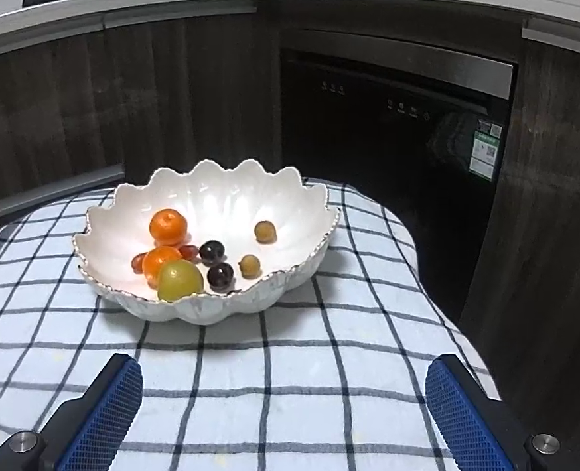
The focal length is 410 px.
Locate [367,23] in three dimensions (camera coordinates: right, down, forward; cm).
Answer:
(13.9, -38.0, 65.5)

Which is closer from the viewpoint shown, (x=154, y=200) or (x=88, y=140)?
(x=154, y=200)

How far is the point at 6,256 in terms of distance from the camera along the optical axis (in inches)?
18.28

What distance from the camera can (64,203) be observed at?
59.8cm

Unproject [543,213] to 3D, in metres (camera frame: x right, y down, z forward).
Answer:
(0.348, -0.032, 0.485)

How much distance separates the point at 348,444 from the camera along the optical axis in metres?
0.265

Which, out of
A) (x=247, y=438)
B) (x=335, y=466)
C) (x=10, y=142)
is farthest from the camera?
(x=10, y=142)

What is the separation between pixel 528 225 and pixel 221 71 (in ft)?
2.394

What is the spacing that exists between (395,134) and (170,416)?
591 mm

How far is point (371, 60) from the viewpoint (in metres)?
0.678

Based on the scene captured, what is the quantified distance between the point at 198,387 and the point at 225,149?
2.527 ft

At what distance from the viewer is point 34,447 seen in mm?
64

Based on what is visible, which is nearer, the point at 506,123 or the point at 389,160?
the point at 506,123

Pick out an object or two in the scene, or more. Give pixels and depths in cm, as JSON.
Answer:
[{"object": "blue-checked cloth", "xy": [278, 416], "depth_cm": 29.0}, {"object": "white scalloped bowl", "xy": [237, 197], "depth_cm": 53.6}, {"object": "green apple", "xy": [180, 279], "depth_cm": 36.7}, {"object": "built-in dishwasher", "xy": [397, 129], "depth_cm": 68.6}]

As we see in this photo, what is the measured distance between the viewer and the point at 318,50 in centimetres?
79.1

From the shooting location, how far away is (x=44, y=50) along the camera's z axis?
65.3 cm

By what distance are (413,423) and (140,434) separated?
207mm

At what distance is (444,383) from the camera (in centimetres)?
9.9
